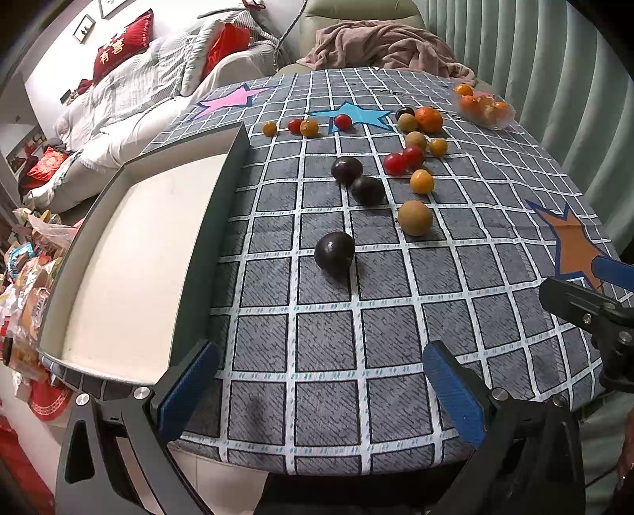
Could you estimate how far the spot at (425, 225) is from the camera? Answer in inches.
6.3 inches
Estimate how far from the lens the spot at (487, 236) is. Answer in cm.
16.7 centimeters
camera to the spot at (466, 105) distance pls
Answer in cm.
27.2 centimeters
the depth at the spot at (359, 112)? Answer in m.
0.306 meters
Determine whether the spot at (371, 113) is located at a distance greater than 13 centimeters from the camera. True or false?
true
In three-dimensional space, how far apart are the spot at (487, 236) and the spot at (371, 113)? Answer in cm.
25.6 centimeters
